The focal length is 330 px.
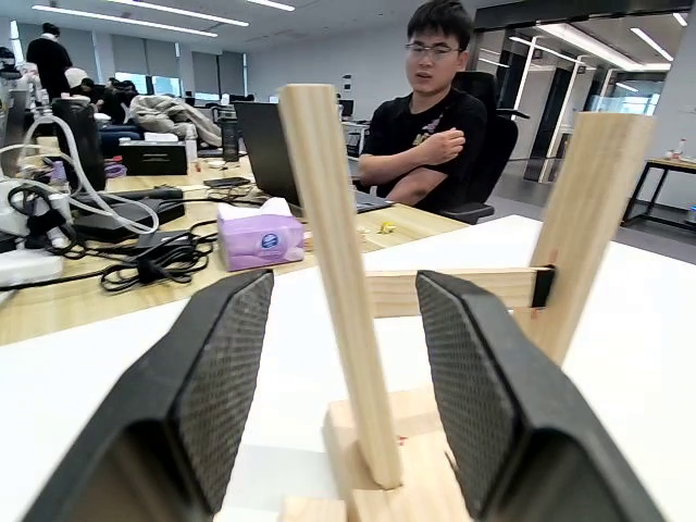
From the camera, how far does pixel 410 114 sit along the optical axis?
101.2cm

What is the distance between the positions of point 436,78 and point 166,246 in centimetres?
86.6

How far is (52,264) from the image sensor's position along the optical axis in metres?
0.394

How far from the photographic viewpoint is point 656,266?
54.8 centimetres

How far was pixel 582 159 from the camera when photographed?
0.584ft

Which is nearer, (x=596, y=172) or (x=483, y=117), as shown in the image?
(x=596, y=172)

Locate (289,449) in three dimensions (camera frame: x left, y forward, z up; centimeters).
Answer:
(3.7, 21.2, -11.6)

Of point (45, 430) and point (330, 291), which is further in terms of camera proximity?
point (45, 430)

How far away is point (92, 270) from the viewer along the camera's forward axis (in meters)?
0.403

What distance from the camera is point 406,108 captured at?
3.348 ft

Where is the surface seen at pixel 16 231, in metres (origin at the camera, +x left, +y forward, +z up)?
(0.419, 0.414, 0.048)

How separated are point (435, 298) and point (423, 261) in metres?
0.420

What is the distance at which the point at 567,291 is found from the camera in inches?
7.61

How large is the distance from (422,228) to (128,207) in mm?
548

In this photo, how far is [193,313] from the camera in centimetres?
6.8

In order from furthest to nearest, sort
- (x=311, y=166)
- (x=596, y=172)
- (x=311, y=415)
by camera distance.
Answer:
(x=311, y=415), (x=596, y=172), (x=311, y=166)

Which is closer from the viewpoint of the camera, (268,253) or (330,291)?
(330,291)

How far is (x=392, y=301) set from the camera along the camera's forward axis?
16.5 cm

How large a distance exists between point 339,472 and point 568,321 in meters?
0.162

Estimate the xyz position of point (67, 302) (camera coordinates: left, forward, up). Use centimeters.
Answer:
(29.2, 34.5, -3.5)

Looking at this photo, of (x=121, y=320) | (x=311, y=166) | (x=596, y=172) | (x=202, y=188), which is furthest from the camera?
(x=202, y=188)

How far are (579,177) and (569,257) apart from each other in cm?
4.4

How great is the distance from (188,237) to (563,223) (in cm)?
45.6
